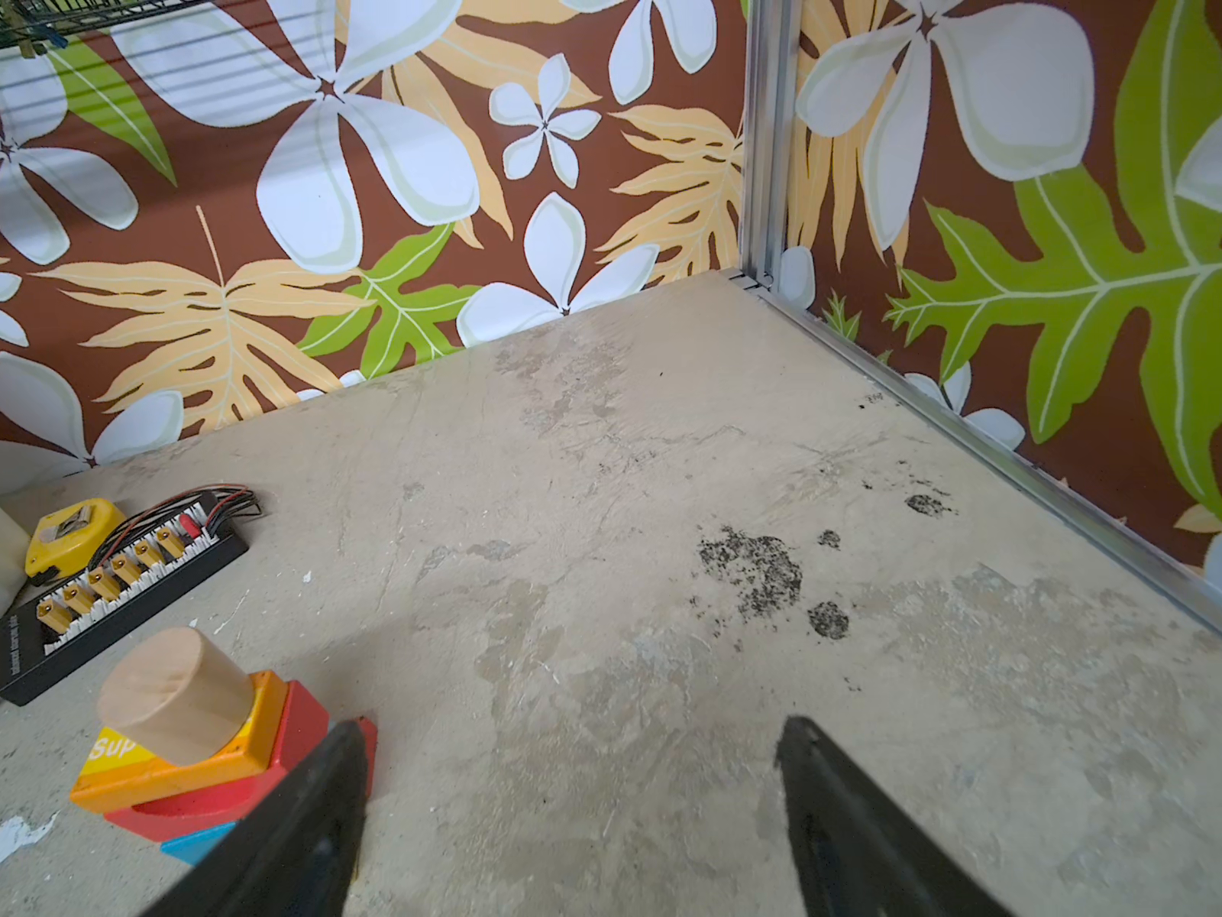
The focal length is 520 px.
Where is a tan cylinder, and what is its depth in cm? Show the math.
Position in the image: (176, 695)
Opposite edges: (125, 657), (228, 740)
Apparent span = sqrt((228 - 125)^2 + (740 - 657)^2) = 132 px
Physical span: about 3.9 cm
Depth = focal length * physical span / apparent span = 520 * 3.9 / 132 = 15.4 cm
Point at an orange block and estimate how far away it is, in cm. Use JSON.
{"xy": [125, 778], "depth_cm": 16.5}
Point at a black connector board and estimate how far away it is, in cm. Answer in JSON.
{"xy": [29, 670], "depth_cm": 29.9}
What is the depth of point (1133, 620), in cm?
23.0
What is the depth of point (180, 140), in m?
0.402
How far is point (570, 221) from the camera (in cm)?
51.7
